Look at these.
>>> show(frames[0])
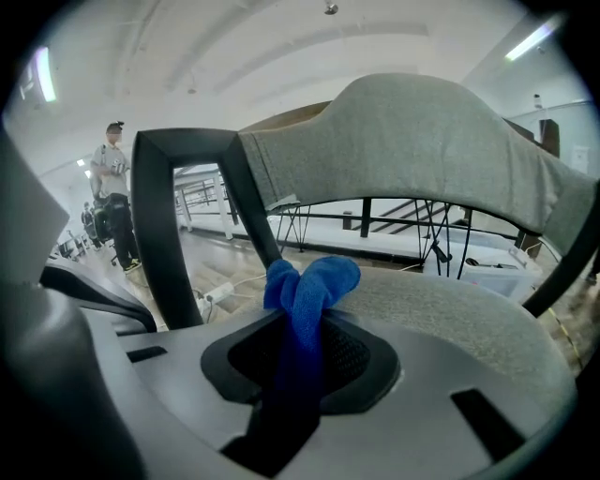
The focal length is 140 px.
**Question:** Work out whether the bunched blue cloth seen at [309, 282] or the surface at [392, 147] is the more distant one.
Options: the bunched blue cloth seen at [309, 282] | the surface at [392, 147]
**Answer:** the surface at [392, 147]

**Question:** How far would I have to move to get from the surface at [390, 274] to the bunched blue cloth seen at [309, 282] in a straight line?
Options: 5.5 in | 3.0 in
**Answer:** 5.5 in

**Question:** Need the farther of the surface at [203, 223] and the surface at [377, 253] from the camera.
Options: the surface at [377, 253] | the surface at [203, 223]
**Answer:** the surface at [203, 223]

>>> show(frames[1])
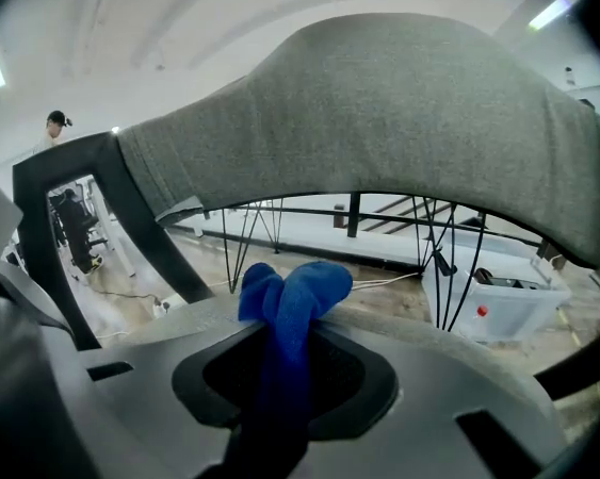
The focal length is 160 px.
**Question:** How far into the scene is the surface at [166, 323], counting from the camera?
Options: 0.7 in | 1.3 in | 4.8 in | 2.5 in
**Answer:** 4.8 in

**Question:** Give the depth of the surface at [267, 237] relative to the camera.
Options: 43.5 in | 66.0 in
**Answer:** 43.5 in

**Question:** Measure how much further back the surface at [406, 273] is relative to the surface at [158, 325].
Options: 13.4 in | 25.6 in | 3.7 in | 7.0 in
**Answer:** 25.6 in

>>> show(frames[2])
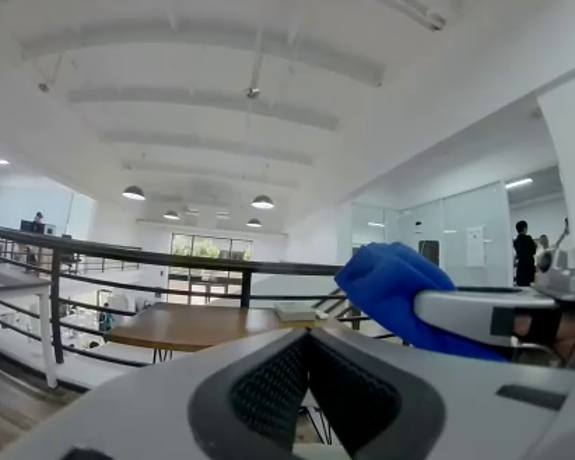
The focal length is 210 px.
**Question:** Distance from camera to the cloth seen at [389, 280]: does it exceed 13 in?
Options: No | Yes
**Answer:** No

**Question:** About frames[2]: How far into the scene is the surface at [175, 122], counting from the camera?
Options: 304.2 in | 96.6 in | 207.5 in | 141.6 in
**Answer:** 141.6 in

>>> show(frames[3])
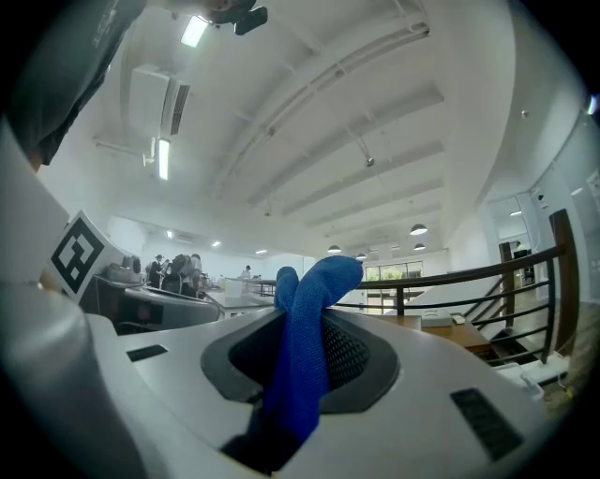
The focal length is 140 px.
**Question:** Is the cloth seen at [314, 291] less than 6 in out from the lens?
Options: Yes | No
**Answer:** Yes

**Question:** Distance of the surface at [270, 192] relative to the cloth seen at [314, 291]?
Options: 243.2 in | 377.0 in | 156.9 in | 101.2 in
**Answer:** 156.9 in

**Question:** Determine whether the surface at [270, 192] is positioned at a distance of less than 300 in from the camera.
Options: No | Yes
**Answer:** Yes

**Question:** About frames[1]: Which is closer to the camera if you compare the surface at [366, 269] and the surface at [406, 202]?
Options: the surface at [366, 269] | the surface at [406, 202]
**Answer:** the surface at [366, 269]

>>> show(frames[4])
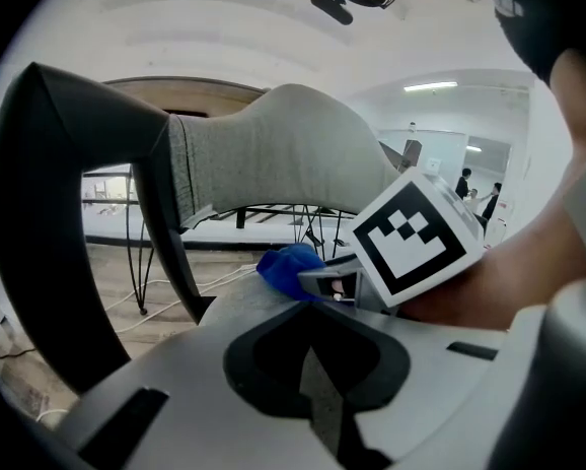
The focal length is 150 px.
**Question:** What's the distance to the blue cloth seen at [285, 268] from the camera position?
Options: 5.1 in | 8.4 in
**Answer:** 8.4 in

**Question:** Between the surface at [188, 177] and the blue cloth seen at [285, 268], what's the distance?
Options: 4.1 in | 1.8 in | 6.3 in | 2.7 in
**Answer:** 6.3 in

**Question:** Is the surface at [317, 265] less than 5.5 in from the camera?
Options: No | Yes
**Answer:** No

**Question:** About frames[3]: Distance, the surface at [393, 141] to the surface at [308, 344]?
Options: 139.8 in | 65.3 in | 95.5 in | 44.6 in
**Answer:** 139.8 in

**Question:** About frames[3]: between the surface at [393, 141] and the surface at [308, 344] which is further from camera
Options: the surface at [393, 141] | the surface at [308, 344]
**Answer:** the surface at [393, 141]

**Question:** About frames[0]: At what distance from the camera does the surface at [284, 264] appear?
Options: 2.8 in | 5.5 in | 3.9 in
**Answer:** 5.5 in

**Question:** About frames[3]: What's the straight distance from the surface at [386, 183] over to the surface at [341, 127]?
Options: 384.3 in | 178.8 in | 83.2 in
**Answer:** 83.2 in

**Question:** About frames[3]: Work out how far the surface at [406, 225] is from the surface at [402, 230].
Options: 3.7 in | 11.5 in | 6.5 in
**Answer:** 11.5 in

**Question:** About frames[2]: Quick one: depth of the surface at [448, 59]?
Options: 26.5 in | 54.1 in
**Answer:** 54.1 in

